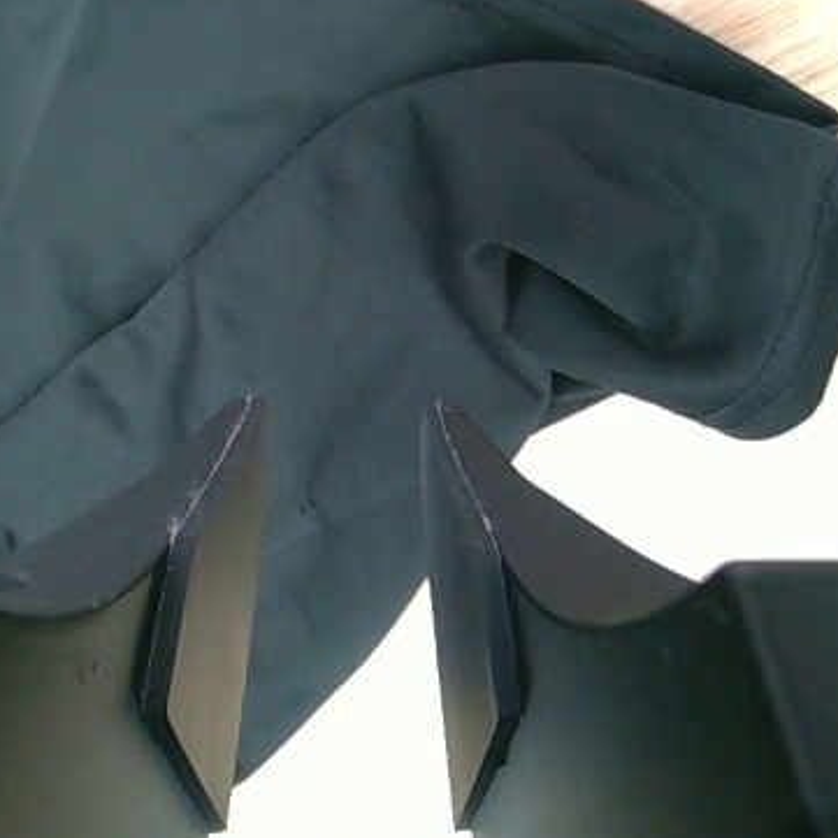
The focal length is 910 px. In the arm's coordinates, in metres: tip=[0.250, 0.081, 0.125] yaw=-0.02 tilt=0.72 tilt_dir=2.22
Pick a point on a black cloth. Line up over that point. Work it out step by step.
Black cloth: at (268, 121)
Where the gripper would land: (507, 291)
Gap right in the picture ≈ -0.086 m
Gap up in the picture ≈ 0.030 m
Picture right, in the arm's axes = (cos(yaw), sin(yaw)) = (cos(-0.02), sin(-0.02)) = (1.000, -0.020)
Picture up, in the arm's axes = (-sin(yaw), cos(yaw)) = (0.020, 1.000)
Move = gap right × picture right + gap up × picture up = -0.086 × (1.000, -0.020) + 0.030 × (0.020, 1.000) = (-0.085, 0.032) m
Goal = tip + move = (0.250, 0.081) + (-0.085, 0.032) = (0.165, 0.113) m
Length of the move = √((-0.085)² + 0.032²) = 0.091 m
Already lined up (within 0.02 m)? 0.091 ≥ 0.02, so no
